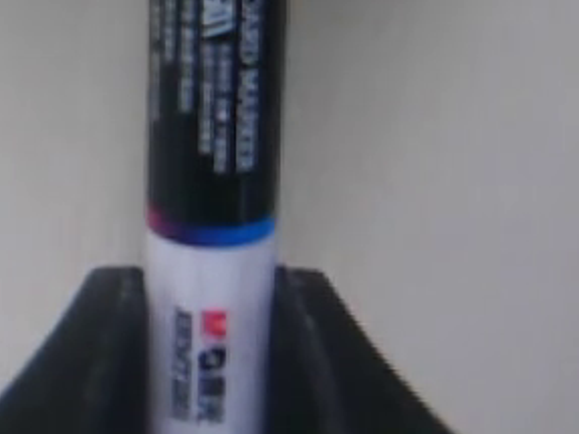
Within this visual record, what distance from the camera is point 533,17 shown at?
130mm

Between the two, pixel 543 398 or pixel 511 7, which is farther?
pixel 543 398

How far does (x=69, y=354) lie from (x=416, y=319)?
0.067m

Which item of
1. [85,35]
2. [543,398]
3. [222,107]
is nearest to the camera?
[222,107]

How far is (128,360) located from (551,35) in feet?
0.233

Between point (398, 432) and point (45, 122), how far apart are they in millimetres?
66

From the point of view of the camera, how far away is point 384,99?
13.3 cm

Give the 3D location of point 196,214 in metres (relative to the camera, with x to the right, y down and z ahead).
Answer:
(-0.009, 0.000, 0.100)

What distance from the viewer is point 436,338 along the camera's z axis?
150 mm

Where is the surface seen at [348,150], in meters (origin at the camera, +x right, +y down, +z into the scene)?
(0.008, -0.009, 0.136)

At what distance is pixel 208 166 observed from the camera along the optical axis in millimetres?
98

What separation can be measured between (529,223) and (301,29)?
0.043 m

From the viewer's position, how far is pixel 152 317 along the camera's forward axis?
10.7 cm

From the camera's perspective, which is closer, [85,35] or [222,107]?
[222,107]

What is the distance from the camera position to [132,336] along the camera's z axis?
0.326 feet

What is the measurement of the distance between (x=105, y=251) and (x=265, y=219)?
4.3 centimetres

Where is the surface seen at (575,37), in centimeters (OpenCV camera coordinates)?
(3.7, -2.4, 13.2)

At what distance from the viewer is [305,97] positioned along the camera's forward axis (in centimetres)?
13.2

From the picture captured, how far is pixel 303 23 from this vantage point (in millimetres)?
127

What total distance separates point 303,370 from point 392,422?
1.1 centimetres

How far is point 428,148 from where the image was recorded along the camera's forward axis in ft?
0.449

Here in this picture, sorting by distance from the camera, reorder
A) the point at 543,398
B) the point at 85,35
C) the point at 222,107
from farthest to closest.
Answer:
the point at 543,398 → the point at 85,35 → the point at 222,107
